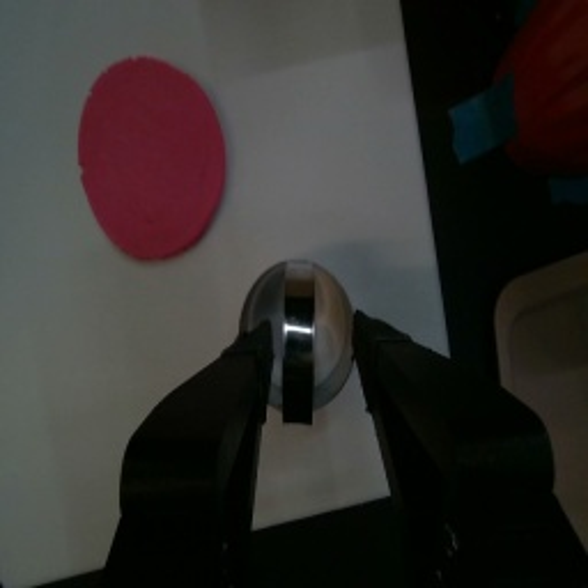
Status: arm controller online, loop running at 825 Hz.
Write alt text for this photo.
A black gripper holds a shiny metal object over a white board beside a flat pink oval.

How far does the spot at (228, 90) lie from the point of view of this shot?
The spot at (228, 90) sits about 194 mm away.

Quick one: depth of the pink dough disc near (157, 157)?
Approximately 188 mm.

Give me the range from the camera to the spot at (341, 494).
About 200 mm.

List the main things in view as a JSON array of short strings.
["pink flat oval", "shiny metal object with a strap-like handle", "black gripper fingers", "white board", "red object with blue tape", "pale container"]

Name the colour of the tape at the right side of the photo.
The tape is blue.

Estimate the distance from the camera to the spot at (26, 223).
196 mm from the camera.

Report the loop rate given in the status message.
The loop is running at 825 Hz.

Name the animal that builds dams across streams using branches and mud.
The beaver

